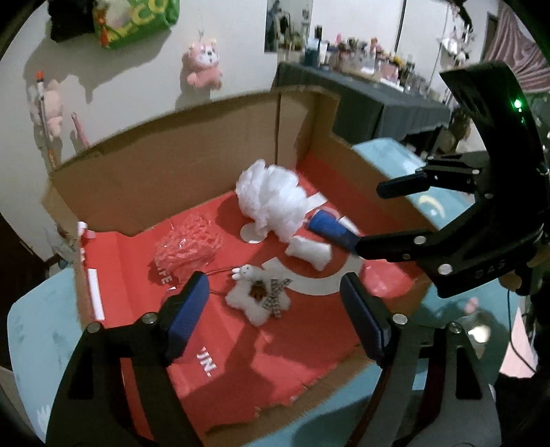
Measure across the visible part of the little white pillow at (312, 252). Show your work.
Physical span: about 4.9 cm
Opposite edges: (290, 241), (330, 261)
Span in pixels = sqrt((330 - 290)^2 + (261 - 241)^2) = 45 px
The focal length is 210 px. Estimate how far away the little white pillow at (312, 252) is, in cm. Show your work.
Distance from the camera = focal length * physical span / span in pixels = 210 * 4.9 / 45 = 22.9 cm
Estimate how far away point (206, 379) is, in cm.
14.8
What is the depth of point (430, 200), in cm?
33.5
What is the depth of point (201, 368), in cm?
15.4
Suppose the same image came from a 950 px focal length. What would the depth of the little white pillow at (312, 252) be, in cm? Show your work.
Distance from the camera = focal length * physical span / span in pixels = 950 * 4.9 / 45 = 103.4 cm
